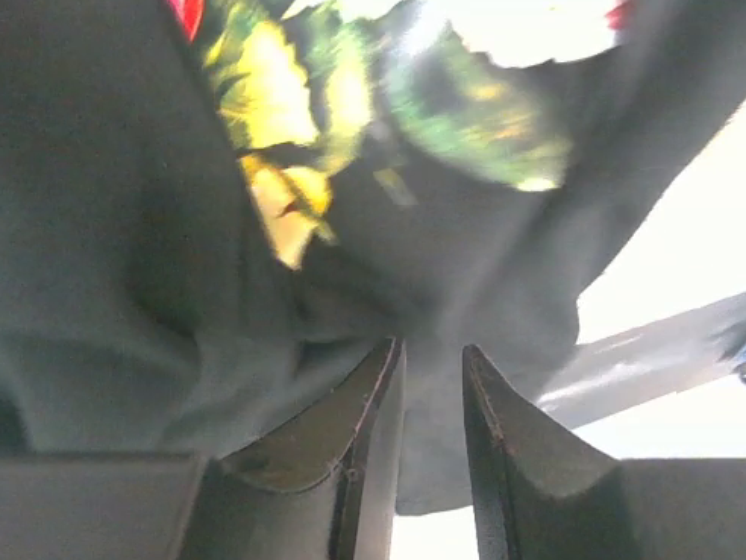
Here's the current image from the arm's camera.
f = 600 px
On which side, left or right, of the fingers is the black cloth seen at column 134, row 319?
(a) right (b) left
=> (b)
